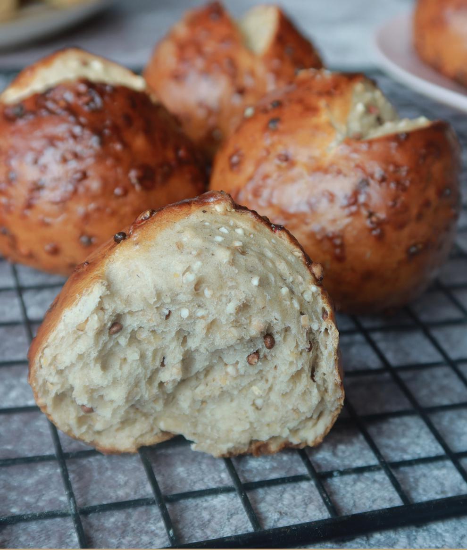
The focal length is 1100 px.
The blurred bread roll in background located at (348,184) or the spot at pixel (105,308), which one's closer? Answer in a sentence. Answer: Looking at the spot at pixel (105,308) and the blurred bread roll in background located at (348,184), what sits nearer the lens is the spot at pixel (105,308).
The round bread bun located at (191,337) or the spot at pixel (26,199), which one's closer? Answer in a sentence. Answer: Looking at the spot at pixel (26,199) and the round bread bun located at (191,337), what sits nearer the lens is the round bread bun located at (191,337).
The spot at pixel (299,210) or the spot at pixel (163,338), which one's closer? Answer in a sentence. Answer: Looking at the spot at pixel (163,338) and the spot at pixel (299,210), what sits nearer the lens is the spot at pixel (163,338).
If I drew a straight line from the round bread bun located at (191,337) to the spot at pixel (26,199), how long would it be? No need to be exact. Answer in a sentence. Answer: The distance of the round bread bun located at (191,337) from the spot at pixel (26,199) is about 91 millimetres.
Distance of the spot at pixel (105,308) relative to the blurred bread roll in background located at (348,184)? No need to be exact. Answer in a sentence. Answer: The actual distance between the blurred bread roll in background located at (348,184) and the spot at pixel (105,308) is close to 95 millimetres.
